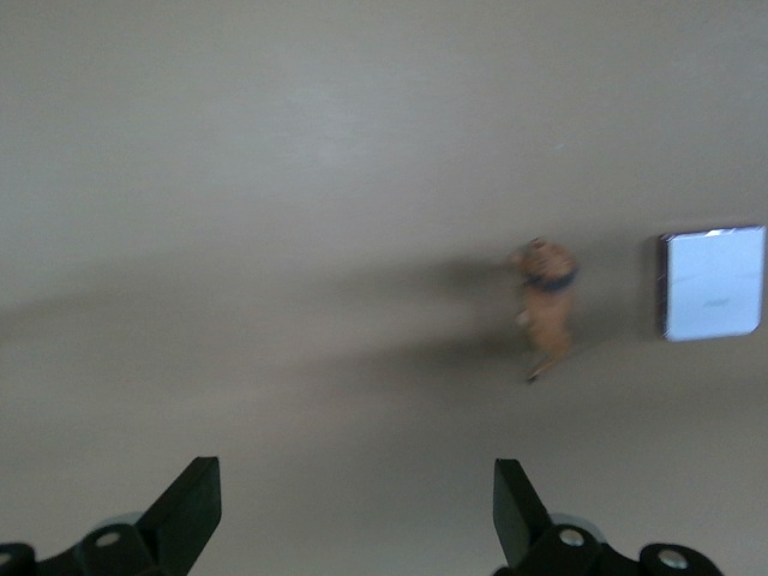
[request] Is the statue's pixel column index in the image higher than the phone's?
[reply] No
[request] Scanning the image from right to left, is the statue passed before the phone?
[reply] No
